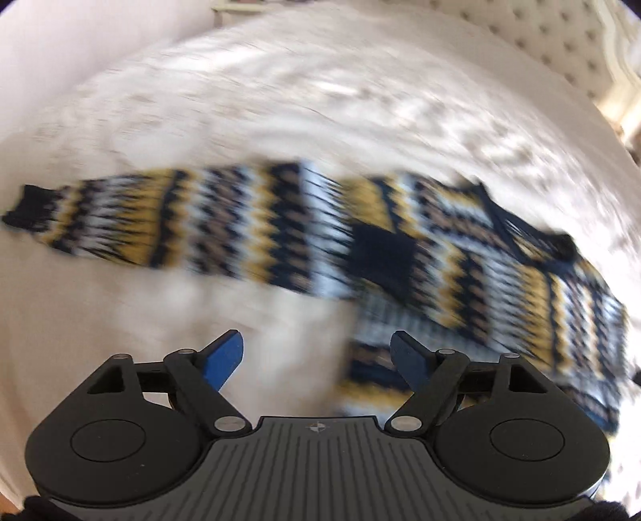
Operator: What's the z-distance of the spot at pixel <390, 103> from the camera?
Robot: 0.440 metres
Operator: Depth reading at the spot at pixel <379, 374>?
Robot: 0.219 metres
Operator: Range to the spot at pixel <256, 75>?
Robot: 0.433 metres
